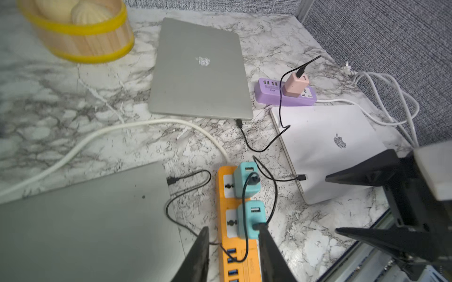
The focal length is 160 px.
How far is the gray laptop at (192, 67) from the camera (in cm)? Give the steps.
Physical span ~ 20.7 cm
Edge pixels: (155, 64), (245, 73)
Span in the image = sqrt((245 - 155)**2 + (73 - 64)**2) = 90 px
Distance from the camera = focal length * physical span / span in the image = 160 * 20.7 / 90 = 36.8 cm
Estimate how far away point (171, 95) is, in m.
0.309
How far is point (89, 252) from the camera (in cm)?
18.5
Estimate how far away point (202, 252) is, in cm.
7.2
